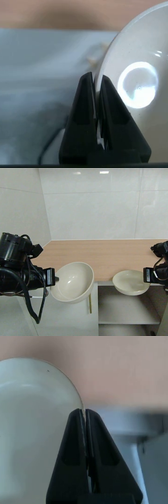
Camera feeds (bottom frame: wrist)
The dish at [6, 434] is at a depth of 14.4 cm.
The distance between the lens and the surface at [14, 444] is 14.2 cm.
Relative to the camera, the surface at [69, 394] sits at a depth of 13.8 cm.
The image puts the surface at [56, 446] at a depth of 13.7 cm.
The surface at [119, 392] sits 15.8 cm from the camera.
From the look of it, the surface at [65, 386] is 13.9 cm from the camera.
The surface at [54, 376] appears at a camera distance of 14.1 cm.
